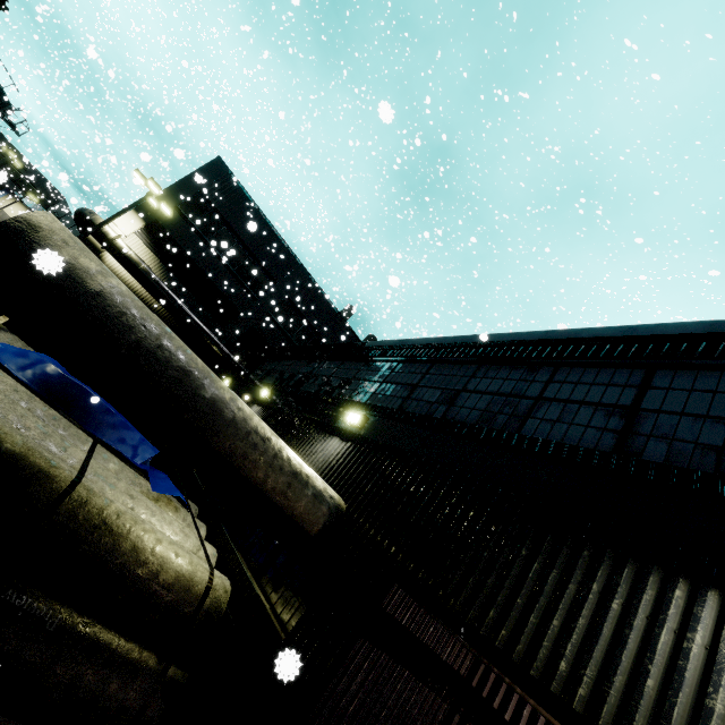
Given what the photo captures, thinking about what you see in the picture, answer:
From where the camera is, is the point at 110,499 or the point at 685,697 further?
the point at 110,499

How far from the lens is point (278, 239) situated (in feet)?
81.0

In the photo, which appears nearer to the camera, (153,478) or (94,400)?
(94,400)

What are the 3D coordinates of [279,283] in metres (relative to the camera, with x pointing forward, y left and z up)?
(24.56, 5.64, 5.33)

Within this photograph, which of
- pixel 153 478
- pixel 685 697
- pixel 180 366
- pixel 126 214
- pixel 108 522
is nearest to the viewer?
pixel 685 697

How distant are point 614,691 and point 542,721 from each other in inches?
92.5

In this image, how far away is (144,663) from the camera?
442cm

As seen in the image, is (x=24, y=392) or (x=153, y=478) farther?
(x=153, y=478)

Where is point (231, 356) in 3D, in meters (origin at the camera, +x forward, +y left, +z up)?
(21.84, 7.88, 0.38)

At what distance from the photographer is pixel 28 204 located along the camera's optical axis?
178ft

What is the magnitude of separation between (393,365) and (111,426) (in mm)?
6042

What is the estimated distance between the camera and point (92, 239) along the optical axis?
19.1m

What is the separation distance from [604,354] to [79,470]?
23.7ft

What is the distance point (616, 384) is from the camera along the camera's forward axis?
15.2ft

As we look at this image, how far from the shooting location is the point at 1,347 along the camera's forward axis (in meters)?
6.41

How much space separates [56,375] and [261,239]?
1947 cm

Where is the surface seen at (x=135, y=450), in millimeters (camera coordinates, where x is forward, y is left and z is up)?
(7223, 4525, -1749)

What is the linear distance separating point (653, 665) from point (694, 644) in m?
0.32

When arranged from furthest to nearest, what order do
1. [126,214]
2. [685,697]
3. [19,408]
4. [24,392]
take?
[126,214], [24,392], [19,408], [685,697]

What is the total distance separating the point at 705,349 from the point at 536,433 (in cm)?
205

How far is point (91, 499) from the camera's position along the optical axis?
457 centimetres

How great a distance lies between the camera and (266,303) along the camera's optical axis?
24.1 metres

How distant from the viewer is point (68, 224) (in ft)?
253
